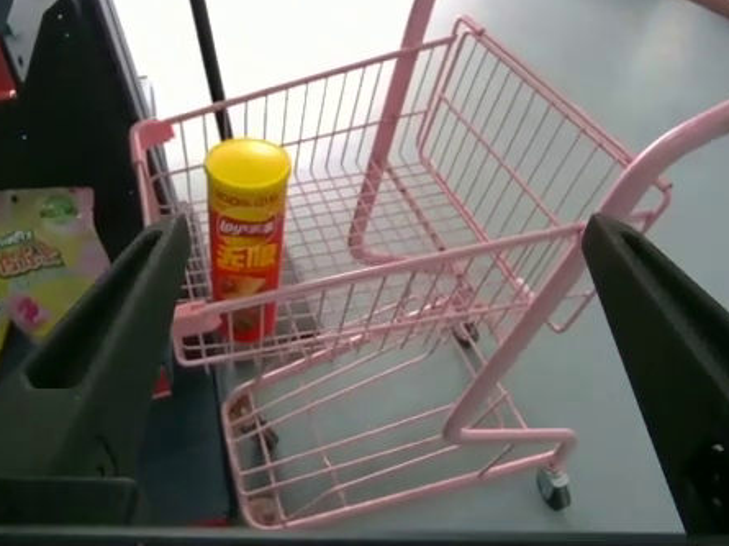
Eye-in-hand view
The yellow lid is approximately 67mm in width.
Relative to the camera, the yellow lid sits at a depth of 429mm.
